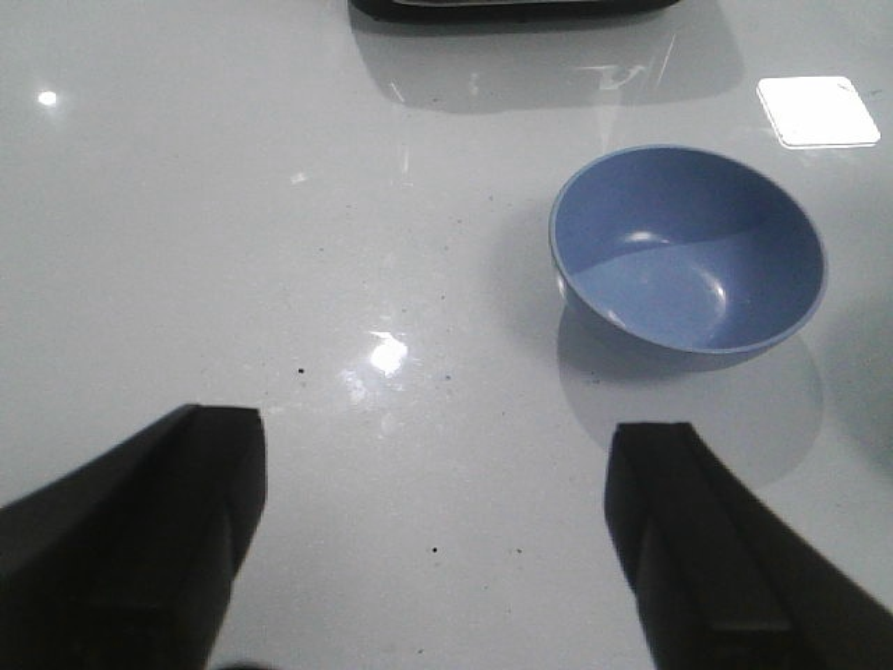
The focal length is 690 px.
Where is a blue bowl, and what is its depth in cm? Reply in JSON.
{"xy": [684, 251], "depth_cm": 40.0}
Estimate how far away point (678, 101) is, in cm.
48.2
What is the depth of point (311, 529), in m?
0.316
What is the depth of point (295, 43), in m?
0.521
